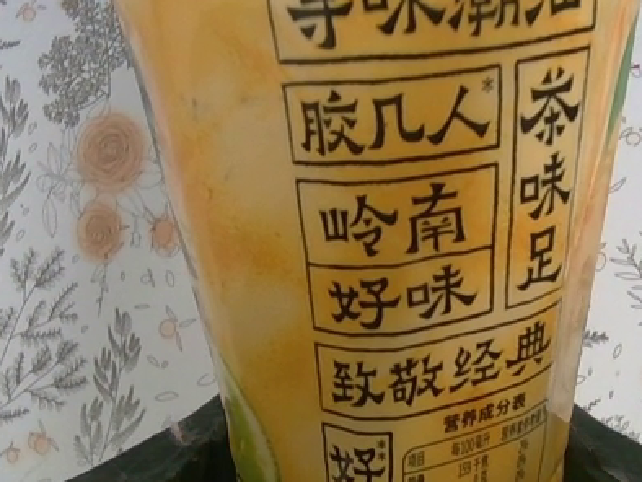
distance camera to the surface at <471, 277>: 6.1 centimeters.
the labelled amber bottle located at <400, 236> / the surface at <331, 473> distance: 3.1 centimeters.
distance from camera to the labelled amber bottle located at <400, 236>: 5.9 centimeters.
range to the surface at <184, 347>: 33.3 centimeters.
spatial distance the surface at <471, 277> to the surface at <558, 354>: 1.9 centimeters.
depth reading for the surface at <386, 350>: 6.4 centimeters.
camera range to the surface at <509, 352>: 6.6 centimeters.
